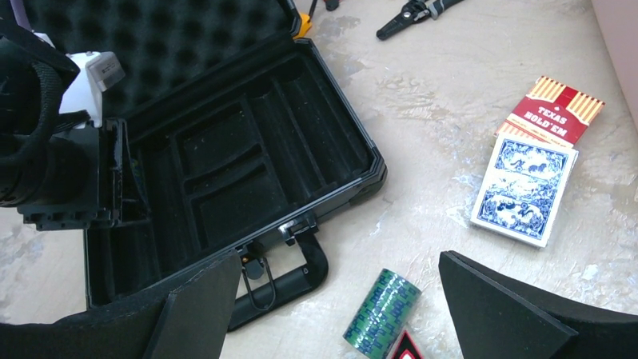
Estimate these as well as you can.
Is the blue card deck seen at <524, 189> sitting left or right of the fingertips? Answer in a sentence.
Relative to the end effector, the blue card deck seen at <524, 189> falls on the right.
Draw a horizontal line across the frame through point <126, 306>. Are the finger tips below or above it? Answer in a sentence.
In the frame, the finger tips are above point <126, 306>.
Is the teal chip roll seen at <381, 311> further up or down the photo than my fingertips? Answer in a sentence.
The teal chip roll seen at <381, 311> is further down in the photo.
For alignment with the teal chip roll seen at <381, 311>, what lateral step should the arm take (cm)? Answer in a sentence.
The left-right offset of the teal chip roll seen at <381, 311> with respect to the end effector is 3.3 cm right.
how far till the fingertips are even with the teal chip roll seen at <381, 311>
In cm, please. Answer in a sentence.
The forward distance from the fingertips along the gripper's axis to the teal chip roll seen at <381, 311> is 4.9 cm.
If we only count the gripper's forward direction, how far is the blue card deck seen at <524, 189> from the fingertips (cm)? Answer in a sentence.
The along-axis distance from the fingertips to the blue card deck seen at <524, 189> works out to 13.1 cm.
